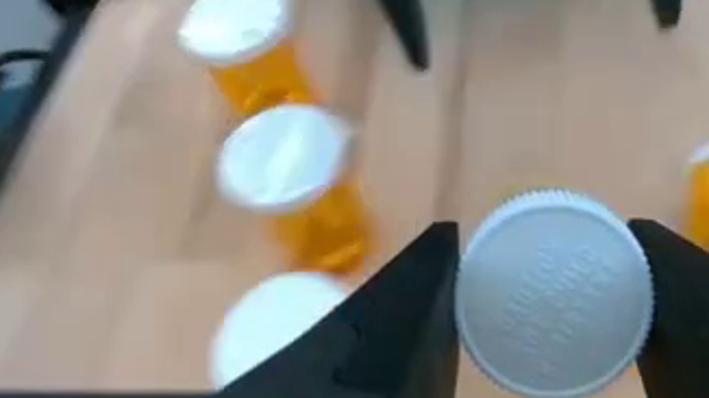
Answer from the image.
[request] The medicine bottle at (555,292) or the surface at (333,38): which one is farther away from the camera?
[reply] The surface at (333,38).
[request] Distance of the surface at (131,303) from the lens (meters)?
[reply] 0.324 m.
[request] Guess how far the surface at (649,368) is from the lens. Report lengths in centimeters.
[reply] 9.0 cm.
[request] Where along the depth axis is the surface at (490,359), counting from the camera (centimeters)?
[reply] 9.4 cm.
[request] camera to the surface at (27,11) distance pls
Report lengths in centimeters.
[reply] 192.0 cm.
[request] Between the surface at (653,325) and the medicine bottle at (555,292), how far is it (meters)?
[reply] 0.013 m.
